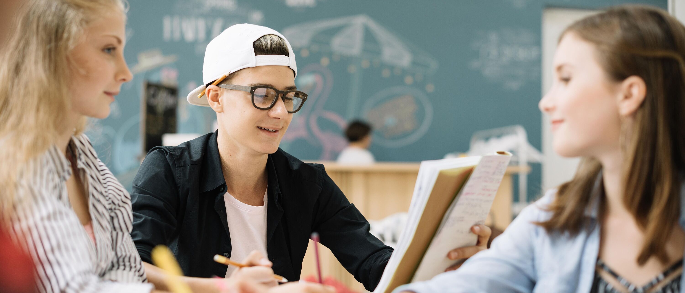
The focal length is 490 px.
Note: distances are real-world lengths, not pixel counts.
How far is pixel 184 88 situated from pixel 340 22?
5.92ft

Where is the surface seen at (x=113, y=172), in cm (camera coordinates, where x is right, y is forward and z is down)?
(-231, 495, 26)

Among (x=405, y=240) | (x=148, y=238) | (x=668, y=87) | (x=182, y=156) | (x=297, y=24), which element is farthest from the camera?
(x=297, y=24)

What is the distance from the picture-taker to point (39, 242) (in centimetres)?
65

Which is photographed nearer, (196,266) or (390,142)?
(196,266)

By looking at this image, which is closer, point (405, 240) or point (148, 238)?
point (405, 240)

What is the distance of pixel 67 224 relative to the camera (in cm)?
69

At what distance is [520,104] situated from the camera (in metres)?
5.61

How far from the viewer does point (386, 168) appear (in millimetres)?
3881

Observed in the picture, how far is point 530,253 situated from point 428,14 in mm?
5030

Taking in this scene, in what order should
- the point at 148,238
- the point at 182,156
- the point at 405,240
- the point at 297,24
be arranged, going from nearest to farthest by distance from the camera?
1. the point at 405,240
2. the point at 148,238
3. the point at 182,156
4. the point at 297,24

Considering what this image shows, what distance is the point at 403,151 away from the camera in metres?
5.43

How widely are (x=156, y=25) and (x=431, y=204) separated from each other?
4877mm

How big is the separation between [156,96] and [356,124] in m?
2.41

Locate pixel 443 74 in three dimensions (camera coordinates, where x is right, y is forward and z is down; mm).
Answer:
(1137, 5527, -814)

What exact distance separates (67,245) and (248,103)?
69 centimetres

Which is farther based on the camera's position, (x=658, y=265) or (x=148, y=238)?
(x=148, y=238)

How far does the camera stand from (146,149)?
10.1ft

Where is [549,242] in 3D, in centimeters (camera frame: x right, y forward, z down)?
(35, 83, 16)

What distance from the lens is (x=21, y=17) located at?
738 millimetres

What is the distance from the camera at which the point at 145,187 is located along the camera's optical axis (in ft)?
3.94

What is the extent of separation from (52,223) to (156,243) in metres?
0.47

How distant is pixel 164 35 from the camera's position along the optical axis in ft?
16.7
